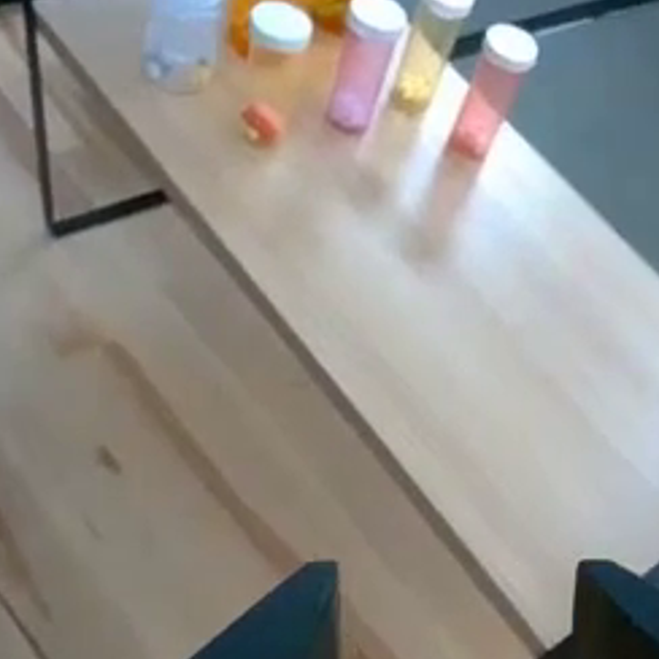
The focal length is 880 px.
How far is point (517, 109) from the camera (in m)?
2.205
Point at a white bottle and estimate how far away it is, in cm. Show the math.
Position in the image: (187, 20)
Opposite edges: (147, 32), (223, 36)
Size in the image = √((223 - 147)² + (36 - 32)²) = 76 px
Physical size ≈ 3.4 cm
Distance = focal length × physical size / size in the image = 880 × 3.4 / 76 = 39.4 cm
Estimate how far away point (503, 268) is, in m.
0.422
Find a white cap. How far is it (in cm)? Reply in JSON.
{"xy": [282, 28], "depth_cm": 37.1}
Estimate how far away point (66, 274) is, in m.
0.528
